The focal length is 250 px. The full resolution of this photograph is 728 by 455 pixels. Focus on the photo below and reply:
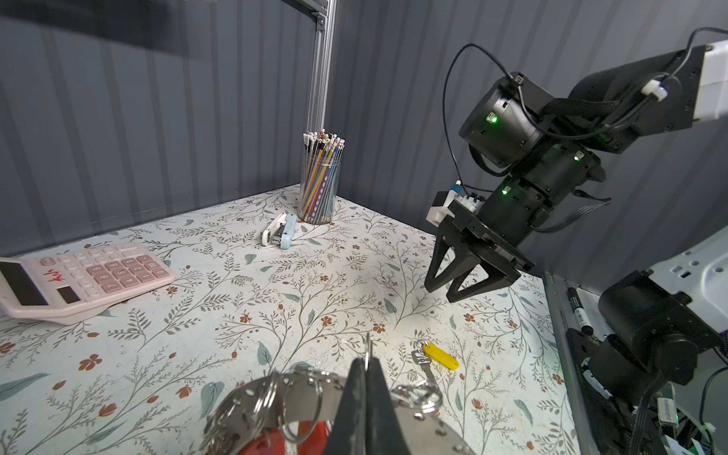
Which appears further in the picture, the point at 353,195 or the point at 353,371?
the point at 353,195

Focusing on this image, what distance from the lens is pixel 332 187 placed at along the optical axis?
584 millimetres

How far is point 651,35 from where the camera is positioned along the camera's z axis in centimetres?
44.3

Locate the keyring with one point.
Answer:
(303, 389)

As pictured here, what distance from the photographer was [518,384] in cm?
33.2

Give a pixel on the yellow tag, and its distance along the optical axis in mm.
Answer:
[441,356], 342 mm

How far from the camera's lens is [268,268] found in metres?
0.429

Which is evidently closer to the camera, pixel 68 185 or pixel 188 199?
pixel 68 185

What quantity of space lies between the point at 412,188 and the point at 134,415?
0.655 metres

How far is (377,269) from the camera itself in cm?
49.2

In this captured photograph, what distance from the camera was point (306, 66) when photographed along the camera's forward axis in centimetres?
71.8

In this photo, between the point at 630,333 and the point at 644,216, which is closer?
the point at 630,333

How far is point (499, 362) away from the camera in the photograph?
357 millimetres

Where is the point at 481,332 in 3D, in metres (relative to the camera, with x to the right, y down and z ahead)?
(0.184, 0.153, 0.401)

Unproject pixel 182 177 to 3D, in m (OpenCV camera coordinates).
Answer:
(-0.380, -0.098, 0.534)

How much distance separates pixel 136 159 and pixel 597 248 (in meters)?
0.946

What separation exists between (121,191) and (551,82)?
84.6 cm

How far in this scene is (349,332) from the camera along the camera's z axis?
13.80 inches

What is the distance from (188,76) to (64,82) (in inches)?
6.69
